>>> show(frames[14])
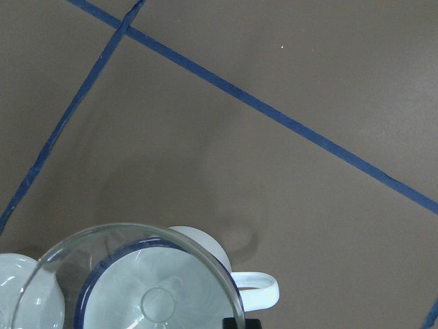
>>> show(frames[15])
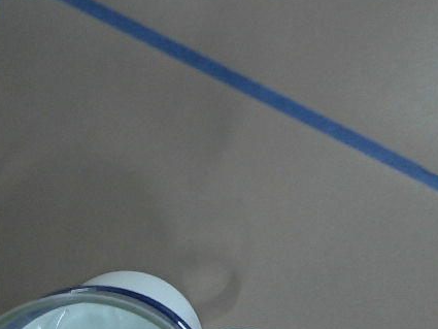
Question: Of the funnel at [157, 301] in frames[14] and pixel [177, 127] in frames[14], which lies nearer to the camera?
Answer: The nearer one is the funnel at [157, 301] in frames[14].

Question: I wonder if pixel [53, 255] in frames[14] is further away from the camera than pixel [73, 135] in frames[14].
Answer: no

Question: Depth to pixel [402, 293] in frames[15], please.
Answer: It's about 11.3 inches away.

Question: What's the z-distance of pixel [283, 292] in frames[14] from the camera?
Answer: Estimated at 11.9 inches.

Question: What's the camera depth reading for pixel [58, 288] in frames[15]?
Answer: Its depth is about 11.1 inches.

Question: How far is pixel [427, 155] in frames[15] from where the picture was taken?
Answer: Pixel [427, 155] in frames[15] sits about 11.5 inches away.

